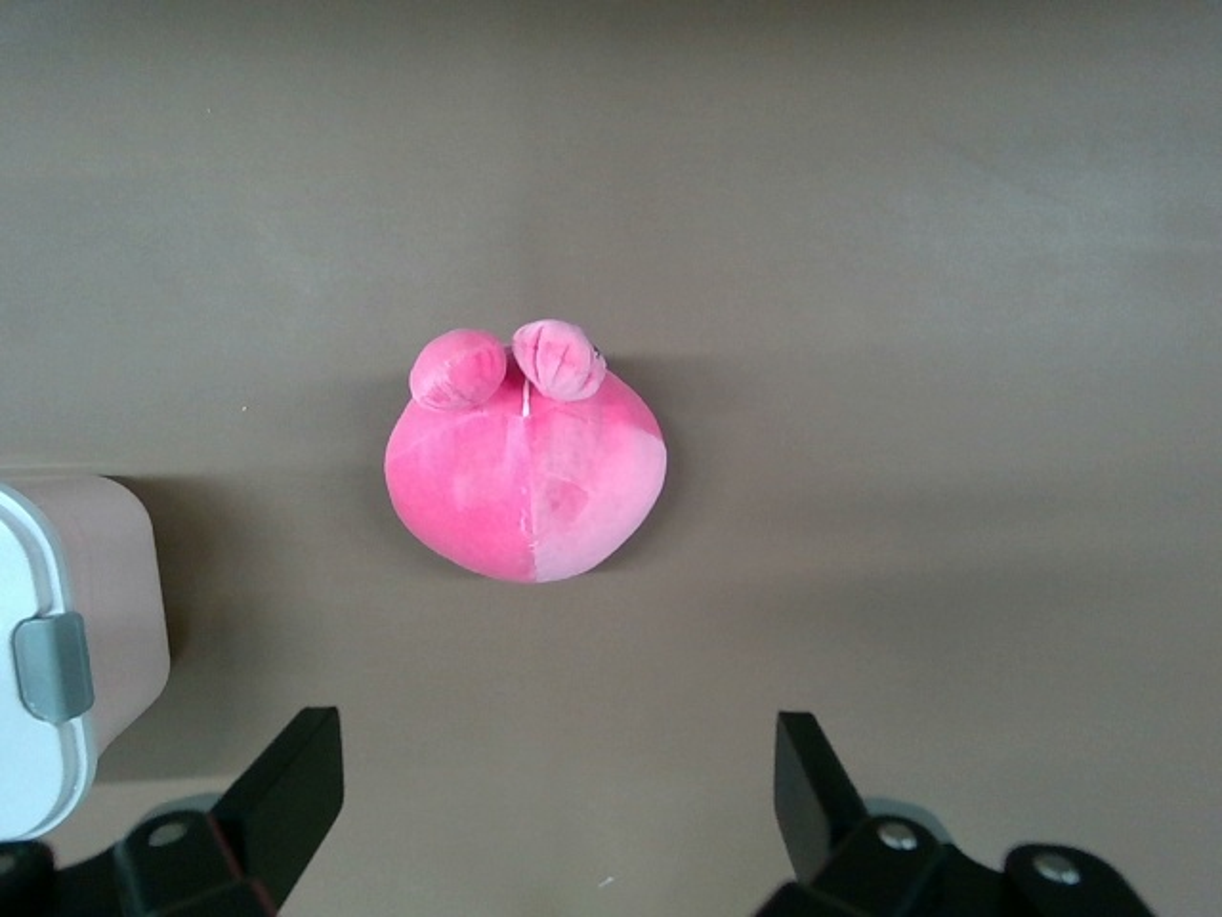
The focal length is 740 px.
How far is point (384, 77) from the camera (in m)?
0.540
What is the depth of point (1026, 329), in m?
0.571
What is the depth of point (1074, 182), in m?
0.555
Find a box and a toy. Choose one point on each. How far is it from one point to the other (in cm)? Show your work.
Box: pixel (67, 652), depth ≈ 43.6 cm
Toy: pixel (526, 461), depth ≈ 44.3 cm
Offset in the image plane ≈ 29.6 cm
Depth offset = 44.3 − 43.6 = 0.7 cm
Straight-line distance = √(offset in the image plane² + depth offset²) = √(29.6² + 0.7²) = 29.6 cm
